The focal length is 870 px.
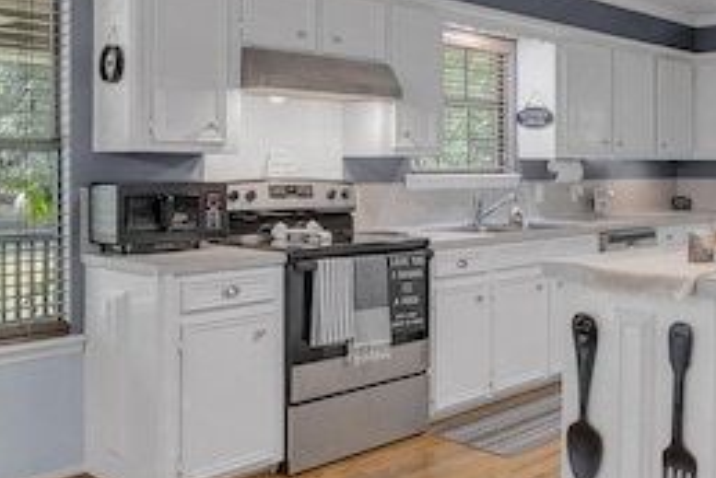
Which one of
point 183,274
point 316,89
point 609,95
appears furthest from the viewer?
point 609,95

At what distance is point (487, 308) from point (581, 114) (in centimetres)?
180

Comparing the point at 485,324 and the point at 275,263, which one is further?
the point at 485,324

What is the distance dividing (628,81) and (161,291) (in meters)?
3.85

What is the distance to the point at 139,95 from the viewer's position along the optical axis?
12.1 ft

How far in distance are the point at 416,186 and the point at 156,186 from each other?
170 cm

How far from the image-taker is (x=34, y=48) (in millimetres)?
3844

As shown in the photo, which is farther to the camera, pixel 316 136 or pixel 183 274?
pixel 316 136

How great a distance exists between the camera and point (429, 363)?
4.26 meters

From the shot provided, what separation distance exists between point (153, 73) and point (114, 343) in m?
1.09

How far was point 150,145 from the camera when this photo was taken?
3.72 metres

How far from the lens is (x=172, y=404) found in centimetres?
349

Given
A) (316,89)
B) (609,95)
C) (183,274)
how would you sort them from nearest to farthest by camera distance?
(183,274)
(316,89)
(609,95)

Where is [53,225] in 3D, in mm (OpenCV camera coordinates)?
(-1218, -66, 3917)

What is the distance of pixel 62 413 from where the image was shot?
3.93 meters

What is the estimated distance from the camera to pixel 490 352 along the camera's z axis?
458 cm

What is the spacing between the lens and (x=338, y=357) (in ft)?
12.8

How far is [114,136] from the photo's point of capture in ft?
12.4

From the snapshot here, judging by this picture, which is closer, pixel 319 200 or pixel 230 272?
pixel 230 272

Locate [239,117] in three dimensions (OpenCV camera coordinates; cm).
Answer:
(-50, -54, 401)

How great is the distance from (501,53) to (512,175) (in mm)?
800

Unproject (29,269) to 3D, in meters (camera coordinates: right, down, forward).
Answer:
(-1.30, 0.11, 3.90)

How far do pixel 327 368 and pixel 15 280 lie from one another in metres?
1.29
